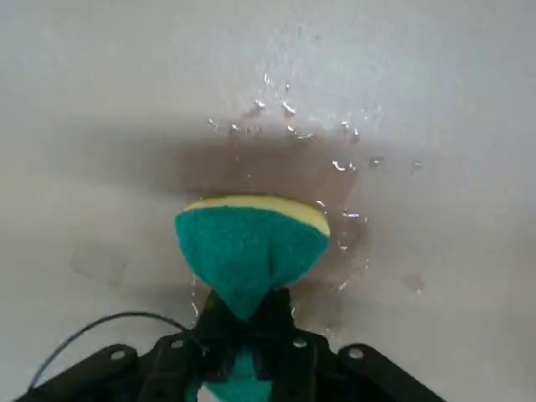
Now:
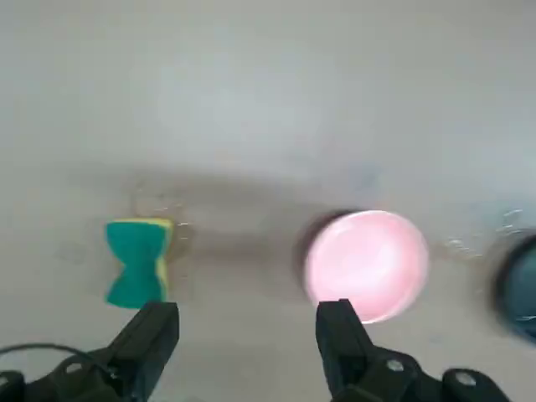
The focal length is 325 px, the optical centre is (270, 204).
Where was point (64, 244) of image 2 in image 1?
[84, 247]
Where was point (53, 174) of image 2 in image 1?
[56, 85]
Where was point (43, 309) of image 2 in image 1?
[49, 368]
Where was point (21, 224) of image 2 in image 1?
out of view
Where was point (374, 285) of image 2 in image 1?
out of view
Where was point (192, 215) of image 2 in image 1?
[371, 196]
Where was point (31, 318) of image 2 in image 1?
[29, 383]
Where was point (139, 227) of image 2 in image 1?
[257, 222]
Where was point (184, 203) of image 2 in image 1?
[357, 164]
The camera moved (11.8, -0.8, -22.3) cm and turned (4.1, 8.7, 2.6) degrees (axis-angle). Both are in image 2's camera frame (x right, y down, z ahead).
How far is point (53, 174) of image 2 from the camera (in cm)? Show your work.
In image 1: (56, 85)
Lens distortion: small
Without the rotation = (56, 85) rotated by (-4.1, -8.7, -2.6) degrees = (-22, 110)
Parallax in x = -22 − 53 = -75 px
Pixels from centre = -22 − 270 = -292 px
Depth = (focal length × move right − pixels from centre × move ahead) / parallax = (325 × 11.8 − (-292) × (-22.3)) / (-75) = (3835 − 6511.6) / (-75) = -2676.6 / (-75) = 35.7 cm
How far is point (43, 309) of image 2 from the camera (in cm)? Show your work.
In image 1: (49, 368)
Lens distortion: small
Without the rotation = (49, 368) rotated by (-4.1, -8.7, -2.6) degrees = (-35, 436)
Parallax in y = 436 − 309 = 127 px
Pixels from centre = 436 − 204 = 232 px
Depth = (focal length × move down − pixels from centre × move ahead) / parallax = (325 × (-0.8) − 232 × (-22.3)) / 127 = (-260 − (-5173.6)) / 127 = 4913.6 / 127 = 38.7 cm
